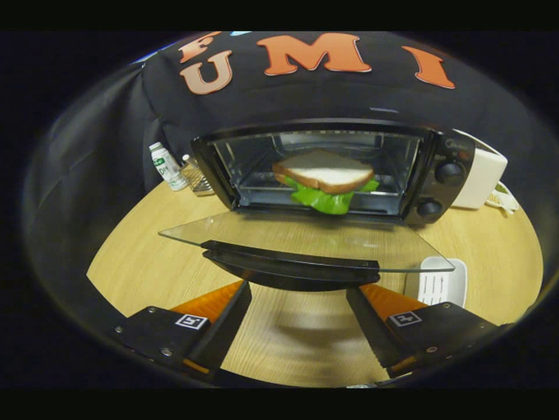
At which pixel can you see a wooden table, and how far away, in inches?
column 142, row 256, 13 inches

Find a black toaster oven. Give the pixel, then the depth in inches.
column 433, row 174, 6 inches

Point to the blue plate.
This photo doesn't show any blue plate.

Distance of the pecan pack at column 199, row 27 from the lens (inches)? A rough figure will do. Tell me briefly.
No pecan pack in view, so I can't say.

Point to a small white bottle, then give the depth in inches.
column 166, row 167, 19 inches

